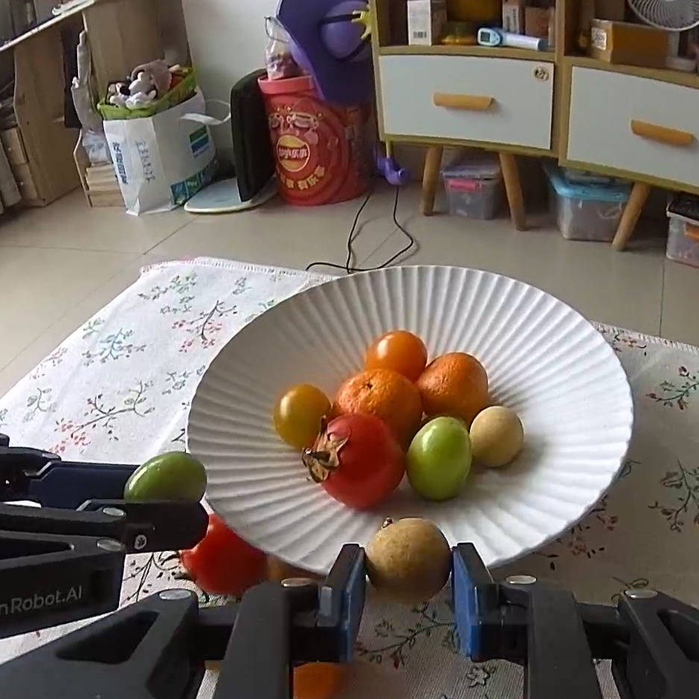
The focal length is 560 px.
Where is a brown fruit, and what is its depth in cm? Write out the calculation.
Location: (407, 558)
Opposite edges: (403, 518), (413, 603)
Apparent size = √((413 - 403)² + (603 - 518)²) = 86 px
Actual size ≈ 2.2 cm
Distance = focal length · actual size / apparent size = 560 · 2.2 / 86 = 14.3 cm
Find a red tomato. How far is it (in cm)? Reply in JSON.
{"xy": [221, 556], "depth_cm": 21.6}
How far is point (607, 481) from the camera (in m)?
0.207
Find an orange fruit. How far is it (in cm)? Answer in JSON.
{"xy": [316, 681], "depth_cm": 18.5}
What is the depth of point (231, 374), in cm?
28.1
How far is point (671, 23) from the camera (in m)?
0.767
